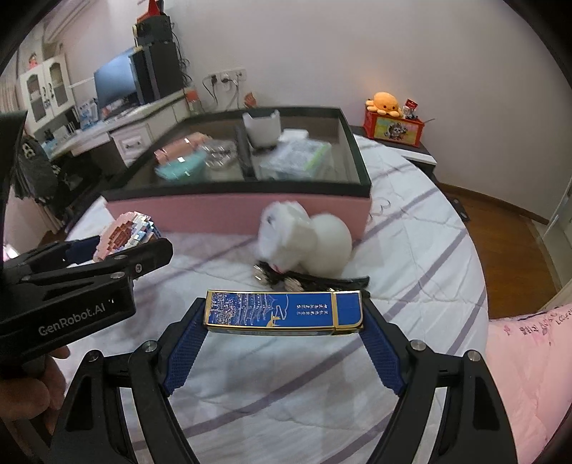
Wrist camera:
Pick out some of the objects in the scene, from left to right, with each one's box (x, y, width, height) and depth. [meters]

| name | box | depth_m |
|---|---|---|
| pink pixel block toy | [93, 212, 68, 50] | 0.130 |
| black hair clip | [254, 261, 116, 31] | 0.158 |
| white cat figurine | [258, 202, 94, 75] | 0.136 |
| clear plastic box | [259, 139, 76, 41] | 0.224 |
| red cartoon box | [363, 109, 62, 38] | 0.970 |
| orange octopus plush | [366, 92, 38, 25] | 0.902 |

